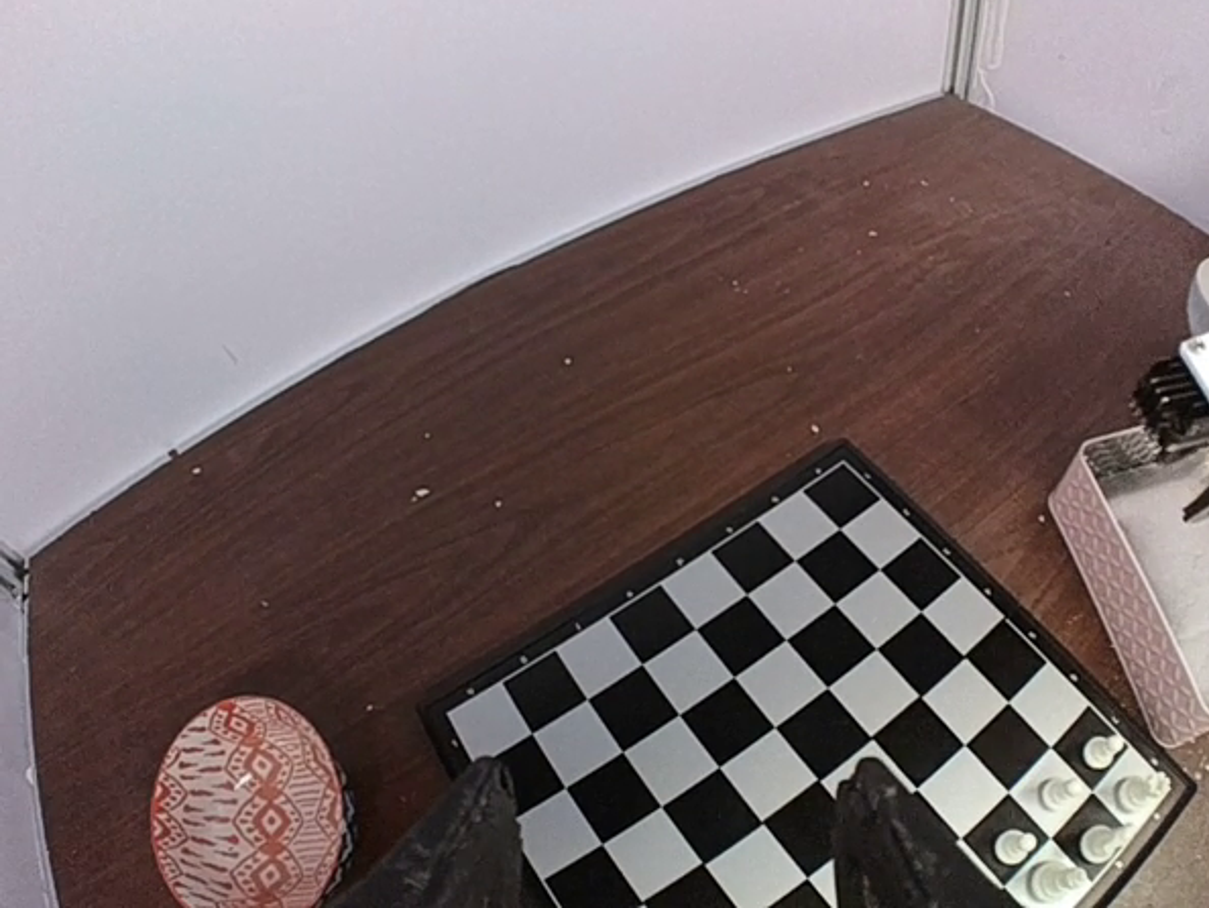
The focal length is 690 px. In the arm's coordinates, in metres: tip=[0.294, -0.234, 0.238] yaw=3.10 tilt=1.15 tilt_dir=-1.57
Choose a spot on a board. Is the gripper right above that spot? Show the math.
Board: pixel (680, 729)
Spot straight below the gripper: (715, 887)
Offset right in the image ~ -0.015 m
Offset up in the image ~ 0.073 m
Image right, in the arm's axes = (cos(yaw), sin(yaw)) = (cos(3.10), sin(3.10)) = (-0.999, 0.042)
Image up, in the arm's axes = (-sin(yaw), cos(yaw)) = (-0.042, -0.999)
Move = offset right * image right + offset up * image up = -0.015 * (-0.999, 0.042) + 0.073 * (-0.042, -0.999) = (0.012, -0.074) m
New position = tip + move = (0.294, -0.234) + (0.012, -0.074) = (0.306, -0.308) m
Length of the move = sqrt(0.012**2 + (-0.074)**2) = 0.075 m
Lined up (within 0.02 m)? 0.075 >= 0.02, so no
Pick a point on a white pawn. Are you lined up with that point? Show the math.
White pawn: pixel (1051, 878)
Spot straight below the gripper: (715, 887)
Offset right in the image ~ 0.150 m
Offset up in the image ~ -0.015 m
Image right, in the arm's axes = (cos(yaw), sin(yaw)) = (cos(3.10), sin(3.10)) = (-0.999, 0.042)
Image up, in the arm's axes = (-sin(yaw), cos(yaw)) = (-0.042, -0.999)
Move = offset right * image right + offset up * image up = 0.150 * (-0.999, 0.042) + (-0.015) * (-0.042, -0.999) = (-0.149, 0.021) m
New position = tip + move = (0.294, -0.234) + (-0.149, 0.021) = (0.145, -0.213) m
Length of the move = sqrt((-0.149)**2 + 0.021**2) = 0.150 m
Lined up (within 0.02 m)? 0.150 >= 0.02, so no
